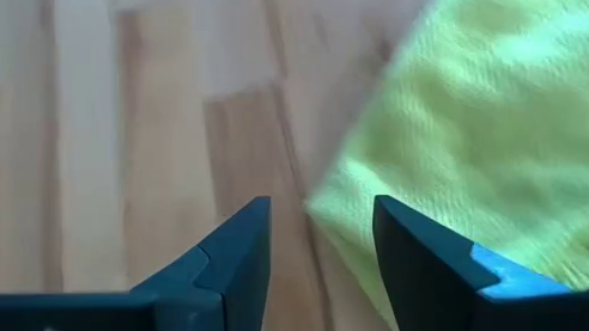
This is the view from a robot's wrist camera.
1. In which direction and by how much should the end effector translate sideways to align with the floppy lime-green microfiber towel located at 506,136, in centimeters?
right: 6.9 centimeters
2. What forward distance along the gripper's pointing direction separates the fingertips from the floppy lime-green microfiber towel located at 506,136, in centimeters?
~3.6 centimeters
